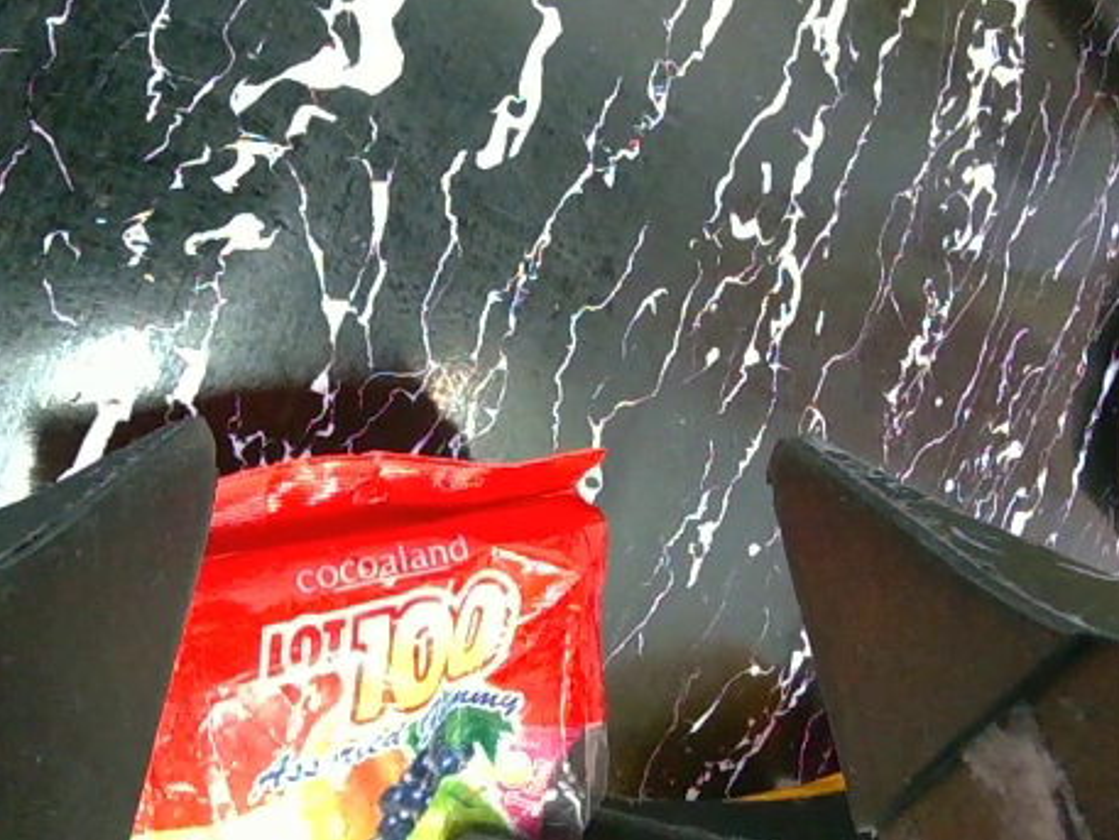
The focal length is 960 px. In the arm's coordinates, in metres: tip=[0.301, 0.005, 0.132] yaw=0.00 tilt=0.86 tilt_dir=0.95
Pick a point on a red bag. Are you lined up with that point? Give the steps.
Red bag: pixel (373, 679)
Spot straight below the gripper: (240, 313)
Gap right in the image ≈ 0.009 m
Gap up in the image ≈ -0.079 m
Image right, in the arm's axes = (cos(yaw), sin(yaw)) = (cos(0.00), sin(0.00)) = (1.000, 0.000)
Image up, in the arm's axes = (-sin(yaw), cos(yaw)) = (0.000, 1.000)
Move = gap right · image right + gap up · image up = 0.009 · (1.000, 0.000) + (-0.079) · (0.000, 1.000) = (0.009, -0.079) m
Goal = tip + move = (0.301, 0.005) + (0.009, -0.079) = (0.310, -0.074) m
Length of the move = √(0.009² + (-0.079)²) = 0.080 m
Lined up (within 0.02 m)? 0.080 ≥ 0.02, so no
